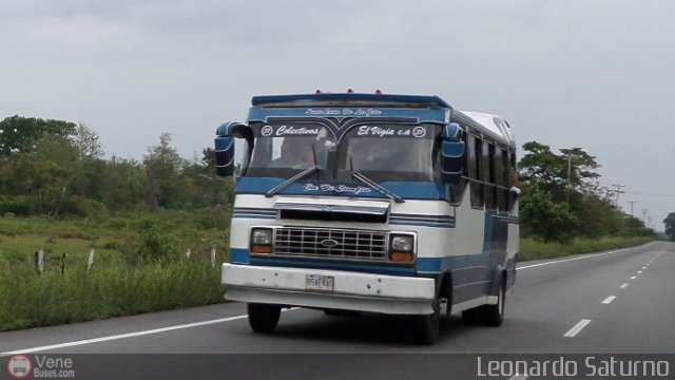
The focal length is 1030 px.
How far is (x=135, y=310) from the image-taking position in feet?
48.3

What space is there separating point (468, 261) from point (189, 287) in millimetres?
5094

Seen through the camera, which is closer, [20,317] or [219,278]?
[20,317]

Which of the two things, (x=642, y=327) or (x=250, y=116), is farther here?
(x=642, y=327)

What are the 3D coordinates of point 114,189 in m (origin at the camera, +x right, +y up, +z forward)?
(-16.68, 0.04, 76.75)

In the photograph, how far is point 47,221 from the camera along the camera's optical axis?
6506 cm

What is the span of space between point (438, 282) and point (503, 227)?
4.67m

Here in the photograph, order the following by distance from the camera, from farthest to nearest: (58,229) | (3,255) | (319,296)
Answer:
(58,229) → (3,255) → (319,296)

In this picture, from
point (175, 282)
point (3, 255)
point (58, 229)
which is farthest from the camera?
point (58, 229)

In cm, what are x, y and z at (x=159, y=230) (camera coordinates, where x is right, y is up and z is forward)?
(-391, -89, 2256)

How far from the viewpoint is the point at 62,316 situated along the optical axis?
13109 millimetres

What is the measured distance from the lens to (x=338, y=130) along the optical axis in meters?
12.1

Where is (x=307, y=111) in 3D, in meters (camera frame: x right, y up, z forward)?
(-0.36, 0.95, 12.36)

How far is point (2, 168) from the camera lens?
236ft

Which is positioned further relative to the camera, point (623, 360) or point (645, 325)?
point (645, 325)

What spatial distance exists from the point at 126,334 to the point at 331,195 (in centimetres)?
295

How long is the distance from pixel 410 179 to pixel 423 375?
2522 mm

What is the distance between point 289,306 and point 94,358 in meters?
2.66

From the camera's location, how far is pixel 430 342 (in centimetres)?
1248

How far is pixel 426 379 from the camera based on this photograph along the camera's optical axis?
9953 millimetres

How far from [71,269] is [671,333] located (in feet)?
29.8

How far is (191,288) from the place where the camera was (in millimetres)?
16516

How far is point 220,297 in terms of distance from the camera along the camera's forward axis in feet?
56.5
